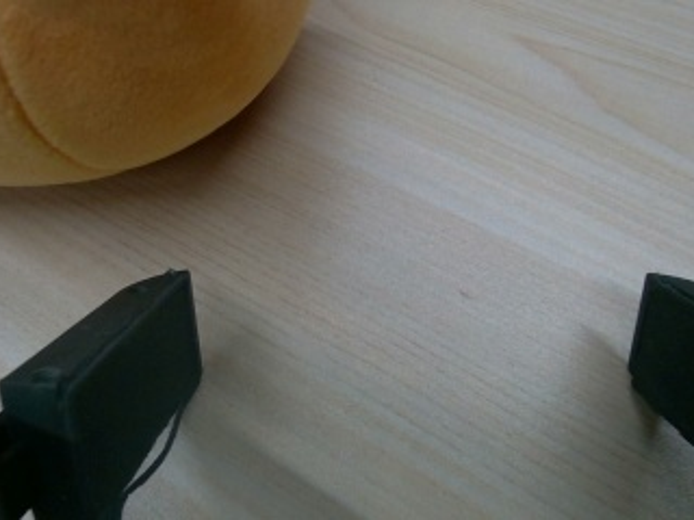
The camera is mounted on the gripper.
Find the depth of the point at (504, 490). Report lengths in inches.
~3.5 inches
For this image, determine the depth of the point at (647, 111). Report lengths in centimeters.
~13.0 centimeters
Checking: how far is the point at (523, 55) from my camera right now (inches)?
~5.6 inches
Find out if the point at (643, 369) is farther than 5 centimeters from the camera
yes
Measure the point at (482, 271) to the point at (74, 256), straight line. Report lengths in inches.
~3.9 inches
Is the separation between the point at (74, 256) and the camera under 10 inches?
yes
